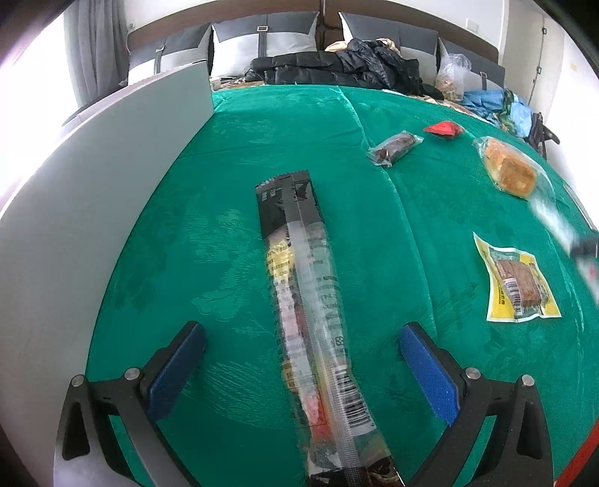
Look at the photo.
Point (361,185) is at a depth of 179 mm.
Looking at point (189,198) and point (252,236), the camera sits closer to point (252,236).
As for point (246,166) and point (335,224), the farther away is point (246,166).
The distance from the camera to point (376,127) is 263 mm.
The photo places point (238,156) at a depth of 207 mm.
